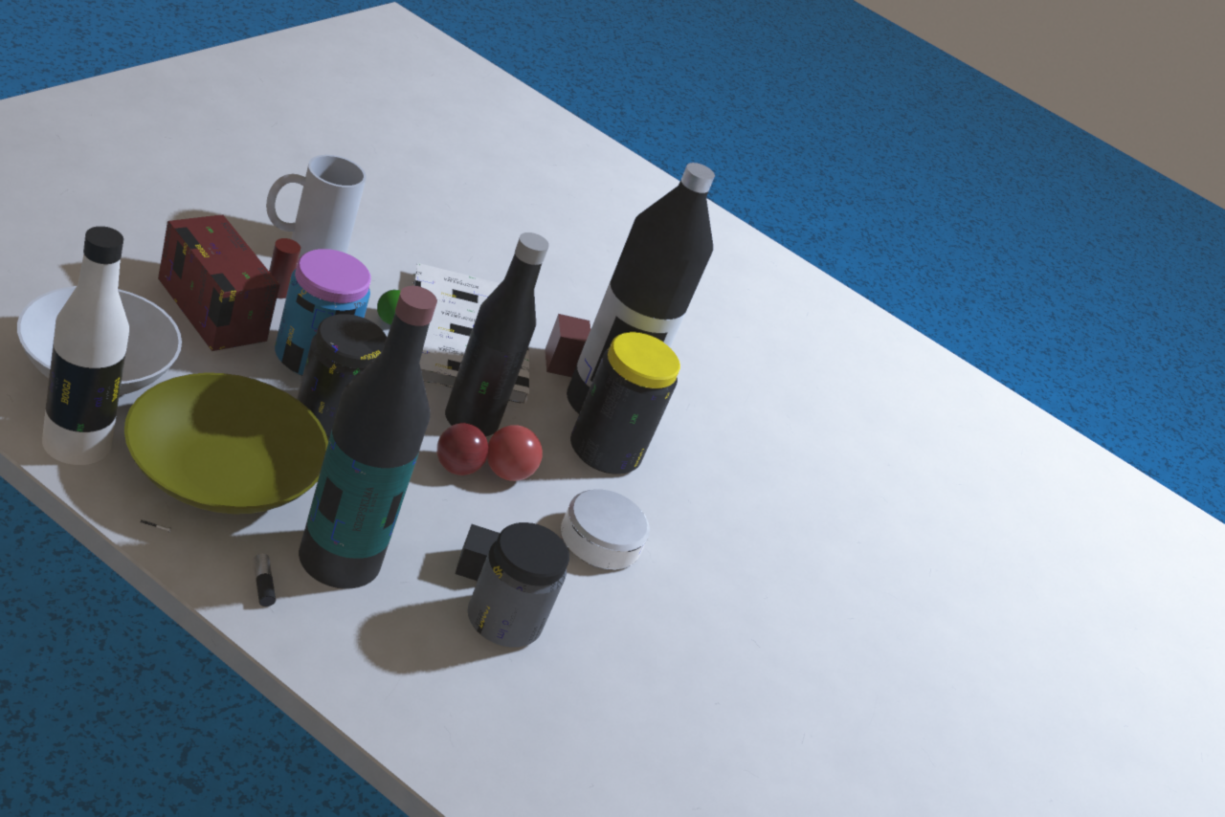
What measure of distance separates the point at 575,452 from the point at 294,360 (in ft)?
1.012

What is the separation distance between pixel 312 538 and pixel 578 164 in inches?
36.50

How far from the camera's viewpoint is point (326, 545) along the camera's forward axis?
125.0cm

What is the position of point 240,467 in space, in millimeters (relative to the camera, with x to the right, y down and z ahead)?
(-351, 56, 1348)

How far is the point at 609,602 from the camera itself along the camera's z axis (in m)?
1.376

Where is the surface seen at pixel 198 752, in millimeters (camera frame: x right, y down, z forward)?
(-615, 511, 2123)

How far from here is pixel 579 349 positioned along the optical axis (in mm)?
1611

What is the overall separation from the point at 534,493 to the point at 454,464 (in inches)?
3.74

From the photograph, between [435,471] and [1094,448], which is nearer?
[435,471]

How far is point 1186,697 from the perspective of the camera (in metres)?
1.553

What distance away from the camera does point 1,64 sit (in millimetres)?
3359

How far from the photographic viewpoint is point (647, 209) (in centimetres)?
147.1

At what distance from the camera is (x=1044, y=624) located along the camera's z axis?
5.155ft

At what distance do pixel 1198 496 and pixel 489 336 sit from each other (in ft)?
9.024

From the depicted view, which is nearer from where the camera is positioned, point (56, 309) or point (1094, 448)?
point (56, 309)

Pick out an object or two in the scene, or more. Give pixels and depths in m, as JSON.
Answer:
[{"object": "cylinder", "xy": [284, 263], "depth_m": 1.542}, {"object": "bottle", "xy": [370, 454], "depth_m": 1.182}]

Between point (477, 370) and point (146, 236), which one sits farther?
point (146, 236)

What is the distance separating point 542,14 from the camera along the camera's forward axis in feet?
15.097
